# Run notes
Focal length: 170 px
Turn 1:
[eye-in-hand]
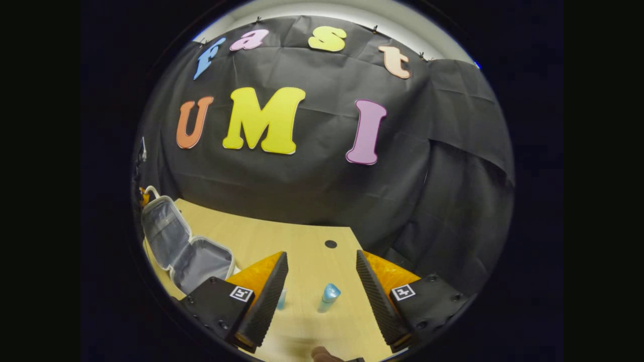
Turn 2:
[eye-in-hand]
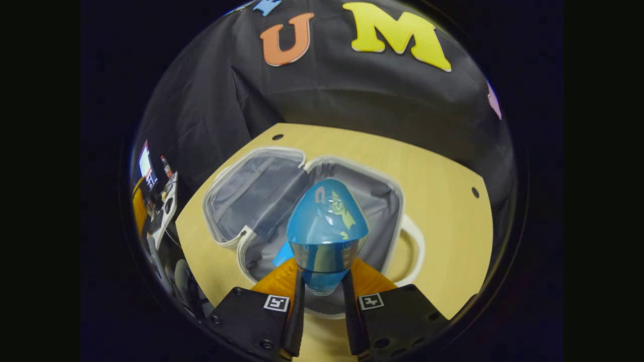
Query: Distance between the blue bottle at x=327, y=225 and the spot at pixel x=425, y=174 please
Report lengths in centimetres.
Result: The distance is about 45 centimetres.
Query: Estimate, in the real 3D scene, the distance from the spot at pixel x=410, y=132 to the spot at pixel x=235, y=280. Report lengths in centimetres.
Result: Best guess: 77 centimetres.
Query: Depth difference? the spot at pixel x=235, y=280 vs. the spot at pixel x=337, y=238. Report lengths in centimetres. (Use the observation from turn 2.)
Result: Roughly 20 centimetres farther from the camera.
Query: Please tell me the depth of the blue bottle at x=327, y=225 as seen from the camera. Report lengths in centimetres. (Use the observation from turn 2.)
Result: Roughly 7 centimetres.
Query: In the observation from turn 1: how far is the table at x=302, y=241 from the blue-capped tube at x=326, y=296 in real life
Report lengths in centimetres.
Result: The distance is about 40 centimetres.
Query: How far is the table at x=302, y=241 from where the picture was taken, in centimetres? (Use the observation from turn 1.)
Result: The depth is 68 centimetres.
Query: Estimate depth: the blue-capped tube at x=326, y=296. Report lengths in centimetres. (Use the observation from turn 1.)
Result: 29 centimetres from the camera.
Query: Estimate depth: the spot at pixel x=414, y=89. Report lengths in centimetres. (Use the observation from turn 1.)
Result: Maybe 58 centimetres.
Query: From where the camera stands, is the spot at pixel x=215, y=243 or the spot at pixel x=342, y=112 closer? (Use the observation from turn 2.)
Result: The spot at pixel x=215, y=243, it seems.
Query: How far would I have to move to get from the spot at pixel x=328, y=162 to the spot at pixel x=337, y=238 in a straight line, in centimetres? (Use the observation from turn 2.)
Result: Close to 31 centimetres.
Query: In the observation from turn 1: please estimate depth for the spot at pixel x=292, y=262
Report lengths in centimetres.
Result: 54 centimetres, roughly.
